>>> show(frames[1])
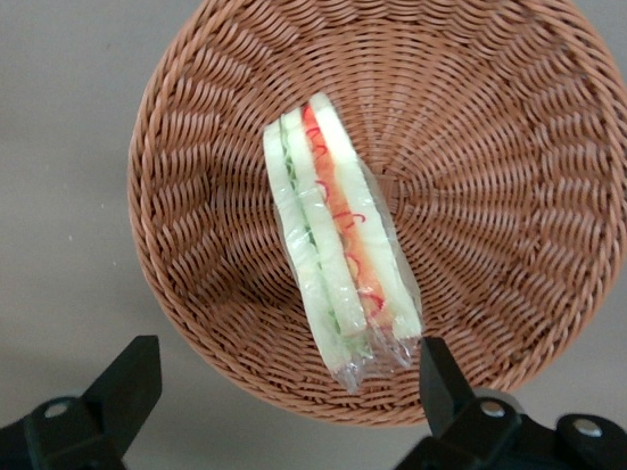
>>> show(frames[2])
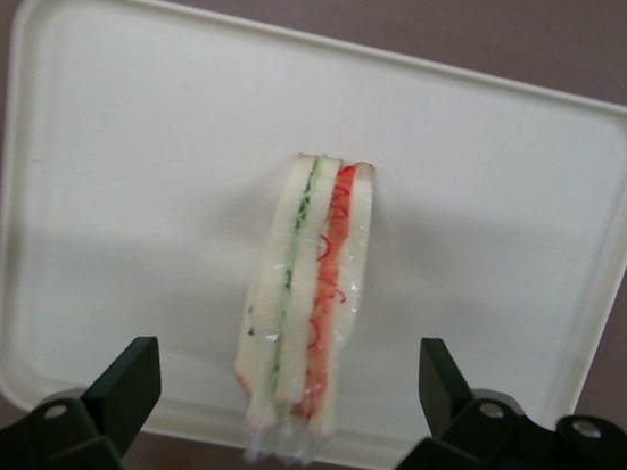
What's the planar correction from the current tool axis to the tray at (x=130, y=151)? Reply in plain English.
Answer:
10 centimetres to the left and 7 centimetres up in the tool frame.
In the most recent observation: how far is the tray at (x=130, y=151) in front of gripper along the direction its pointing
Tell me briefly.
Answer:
Looks like 11 centimetres.
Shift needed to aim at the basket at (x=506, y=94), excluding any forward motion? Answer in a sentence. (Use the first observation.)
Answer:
The offset is 13 centimetres to the right and 10 centimetres up.
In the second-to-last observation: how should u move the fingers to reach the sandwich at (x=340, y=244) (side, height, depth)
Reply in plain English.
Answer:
Estimate: 2 centimetres to the right, 2 centimetres up and 5 centimetres forward.
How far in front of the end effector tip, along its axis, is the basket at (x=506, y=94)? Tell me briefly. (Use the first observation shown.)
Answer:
13 centimetres or so.
